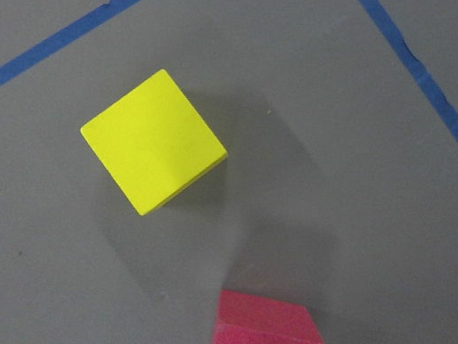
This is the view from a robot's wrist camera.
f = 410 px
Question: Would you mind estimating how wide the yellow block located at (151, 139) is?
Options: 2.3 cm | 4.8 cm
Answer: 4.8 cm

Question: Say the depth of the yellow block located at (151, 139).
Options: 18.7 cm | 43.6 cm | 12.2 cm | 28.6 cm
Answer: 18.7 cm

